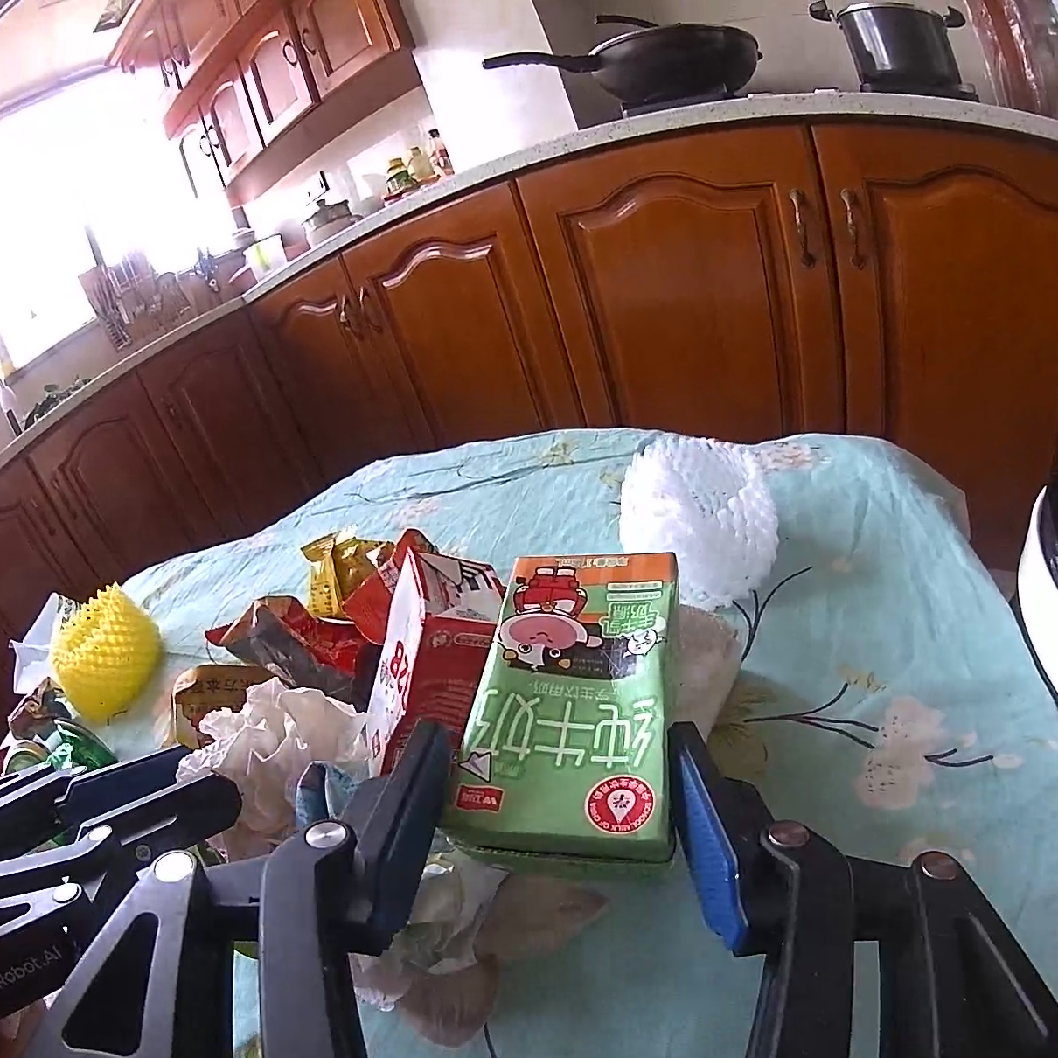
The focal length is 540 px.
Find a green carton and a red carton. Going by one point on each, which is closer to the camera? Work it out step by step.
Green carton: at (562, 756), depth ≈ 10.8 cm
Red carton: at (445, 606), depth ≈ 15.7 cm
Comparison: 10.8 < 15.7
Closer: green carton
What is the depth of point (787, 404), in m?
0.727
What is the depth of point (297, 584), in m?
0.363
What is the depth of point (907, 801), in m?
0.137
